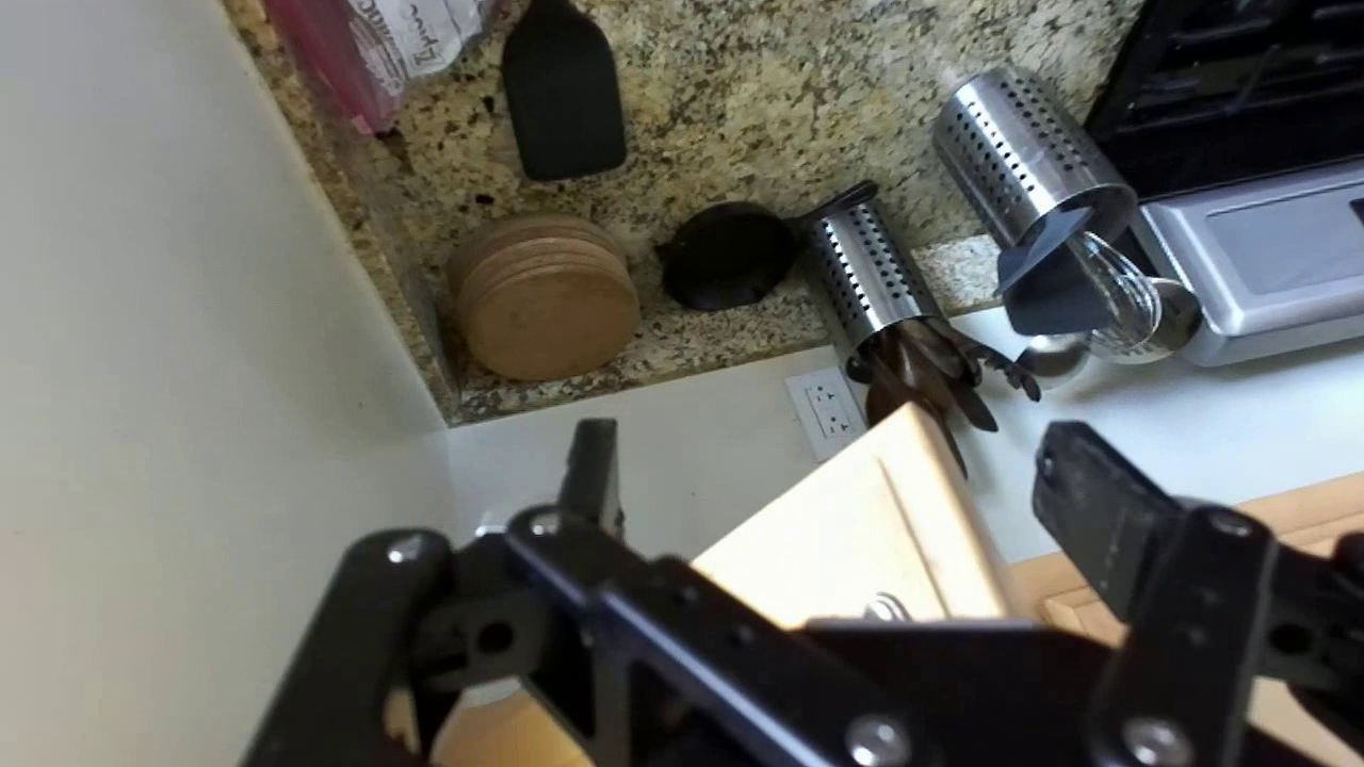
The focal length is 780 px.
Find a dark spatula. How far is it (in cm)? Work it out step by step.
Position in the image: (561, 86)
Edge pixels: (507, 96), (616, 79)
Size in the image = √((616 - 507)² + (96 - 79)²) = 110 px
Physical size ≈ 9.3 cm
Distance = focal length × physical size / size in the image = 780 × 9.3 / 110 = 65.9 cm
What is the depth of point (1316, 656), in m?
0.115
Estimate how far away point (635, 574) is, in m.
0.097
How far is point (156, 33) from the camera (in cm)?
37.0
